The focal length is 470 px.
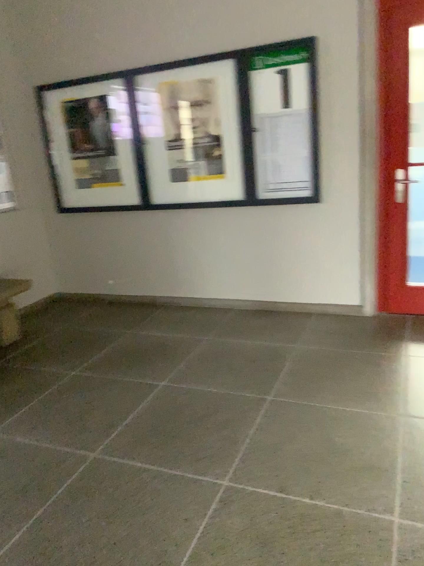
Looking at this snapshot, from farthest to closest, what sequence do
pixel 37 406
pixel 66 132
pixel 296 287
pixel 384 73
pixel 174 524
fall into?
pixel 66 132 → pixel 296 287 → pixel 384 73 → pixel 37 406 → pixel 174 524

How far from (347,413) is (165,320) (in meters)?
1.88

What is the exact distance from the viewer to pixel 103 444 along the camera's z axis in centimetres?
232

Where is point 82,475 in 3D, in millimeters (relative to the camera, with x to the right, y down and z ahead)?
(-582, 893, 2115)

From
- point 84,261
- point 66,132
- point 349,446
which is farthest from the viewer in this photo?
point 84,261

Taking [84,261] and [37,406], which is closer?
[37,406]

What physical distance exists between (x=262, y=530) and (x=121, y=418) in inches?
41.7

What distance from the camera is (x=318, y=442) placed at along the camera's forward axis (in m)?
2.18

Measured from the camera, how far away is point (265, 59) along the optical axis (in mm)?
3369

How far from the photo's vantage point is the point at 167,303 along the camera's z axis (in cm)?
422

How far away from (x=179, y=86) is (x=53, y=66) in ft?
3.88

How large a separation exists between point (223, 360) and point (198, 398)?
48 centimetres

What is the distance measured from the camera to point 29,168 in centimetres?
432

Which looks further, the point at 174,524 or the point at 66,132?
the point at 66,132

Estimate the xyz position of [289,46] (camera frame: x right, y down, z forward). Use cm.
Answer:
(55, -162, 331)

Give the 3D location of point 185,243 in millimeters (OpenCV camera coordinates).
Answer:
(-222, -291, 4082)

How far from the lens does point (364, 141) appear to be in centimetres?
330

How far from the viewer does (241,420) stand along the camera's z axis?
242 centimetres

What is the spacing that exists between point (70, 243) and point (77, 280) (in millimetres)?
373

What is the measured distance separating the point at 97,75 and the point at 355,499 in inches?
140

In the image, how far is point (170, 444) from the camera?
2273 mm

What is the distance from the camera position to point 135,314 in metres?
4.10
